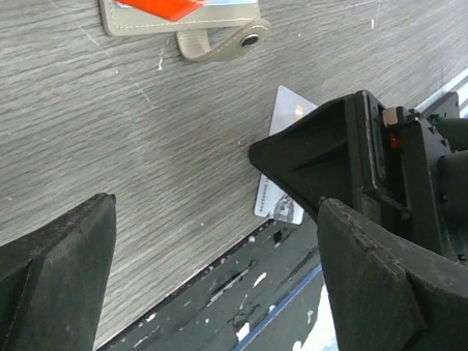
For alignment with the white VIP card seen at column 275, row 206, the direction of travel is right.
